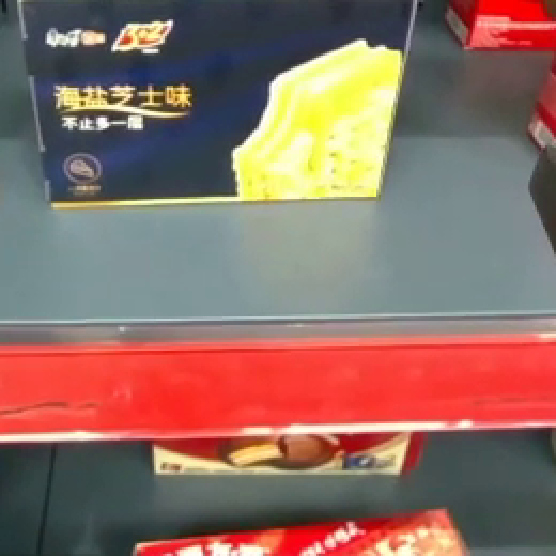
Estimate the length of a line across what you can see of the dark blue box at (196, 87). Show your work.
Real span ~ 15.4 cm
Opposite edges: (31, 87), (396, 87)
Span in the image = 396 - 31 = 365 px
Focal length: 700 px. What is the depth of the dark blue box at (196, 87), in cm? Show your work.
Depth = focal length * real span / span in the image = 700 * 15.4 / 365 = 29.5 cm
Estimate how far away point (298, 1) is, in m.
0.275
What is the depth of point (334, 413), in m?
0.282
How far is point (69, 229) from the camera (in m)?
0.313
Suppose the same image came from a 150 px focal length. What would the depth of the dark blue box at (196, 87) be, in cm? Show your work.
Depth = focal length * real span / span in the image = 150 * 15.4 / 365 = 6.3 cm
